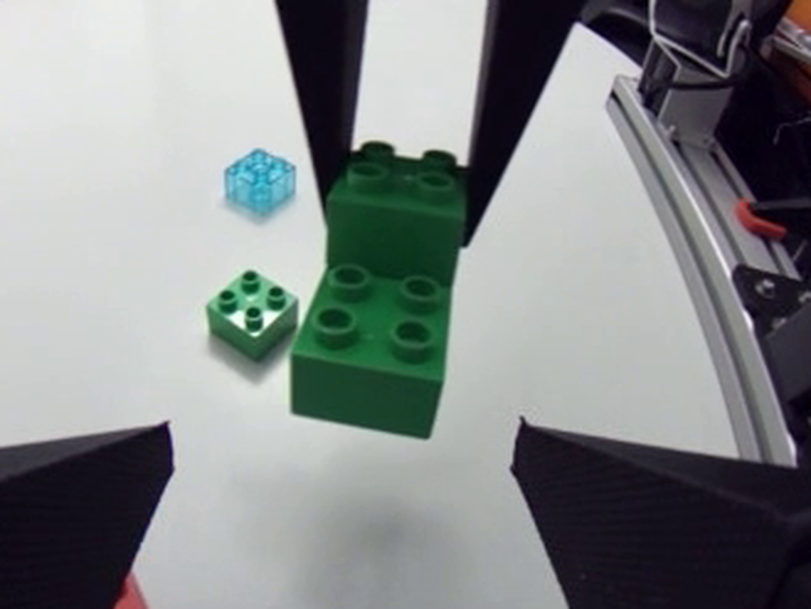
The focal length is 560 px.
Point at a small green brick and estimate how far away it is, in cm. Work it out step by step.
Position in the image: (252, 311)
Endpoints: (233, 344), (272, 284)
Size in pixels = √((272 - 233)² + (344 - 284)²) = 72 px
Physical size ≈ 3.3 cm
Depth = focal length · physical size / size in pixels = 560 · 3.3 / 72 = 25.7 cm
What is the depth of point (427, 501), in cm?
21.7
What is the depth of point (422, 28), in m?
0.580
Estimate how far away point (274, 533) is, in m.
0.203
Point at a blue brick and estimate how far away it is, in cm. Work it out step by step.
Position in the image: (257, 178)
Endpoints: (229, 165), (290, 198)
Size in pixels = √((290 - 229)² + (198 - 165)²) = 69 px
Physical size ≈ 4.2 cm
Depth = focal length · physical size / size in pixels = 560 · 4.2 / 69 = 34.1 cm
